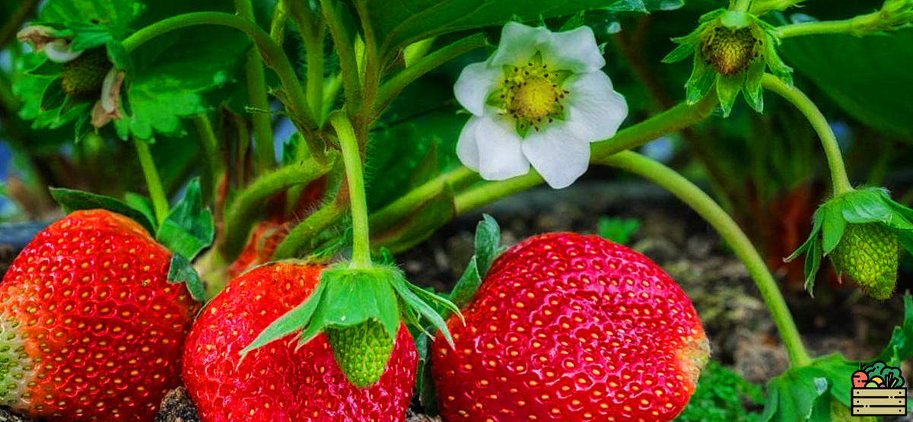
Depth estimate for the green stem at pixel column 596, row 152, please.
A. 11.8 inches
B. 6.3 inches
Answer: A.
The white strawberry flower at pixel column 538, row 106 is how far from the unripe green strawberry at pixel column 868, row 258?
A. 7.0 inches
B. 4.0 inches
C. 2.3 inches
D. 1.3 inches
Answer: C.
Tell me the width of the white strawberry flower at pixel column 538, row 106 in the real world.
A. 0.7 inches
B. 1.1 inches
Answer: B.
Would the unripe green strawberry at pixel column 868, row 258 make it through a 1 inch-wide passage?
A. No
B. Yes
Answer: B.
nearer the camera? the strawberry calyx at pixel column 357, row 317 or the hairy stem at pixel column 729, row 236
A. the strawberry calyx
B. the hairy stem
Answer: A.
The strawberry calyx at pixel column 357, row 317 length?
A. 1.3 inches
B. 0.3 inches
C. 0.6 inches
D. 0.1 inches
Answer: A.
